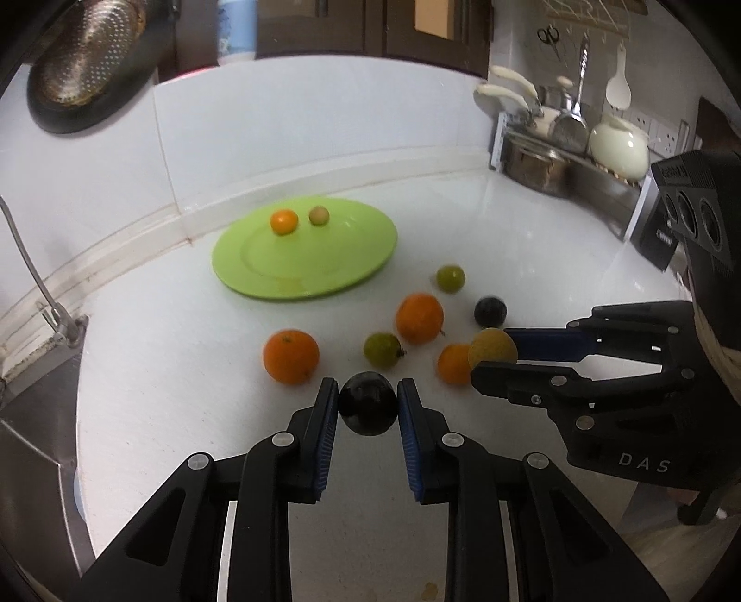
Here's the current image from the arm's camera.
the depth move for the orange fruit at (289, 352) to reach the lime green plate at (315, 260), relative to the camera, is farther
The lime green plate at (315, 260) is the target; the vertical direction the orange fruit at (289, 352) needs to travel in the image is up.
